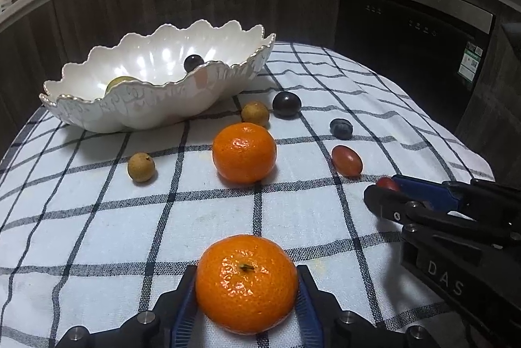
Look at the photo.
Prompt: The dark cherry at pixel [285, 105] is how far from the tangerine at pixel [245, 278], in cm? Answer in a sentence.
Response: My estimate is 18.1 centimeters.

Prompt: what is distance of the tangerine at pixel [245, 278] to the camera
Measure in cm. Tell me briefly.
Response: Looks like 9.1 centimeters.

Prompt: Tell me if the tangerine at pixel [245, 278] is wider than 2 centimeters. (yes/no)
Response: Yes

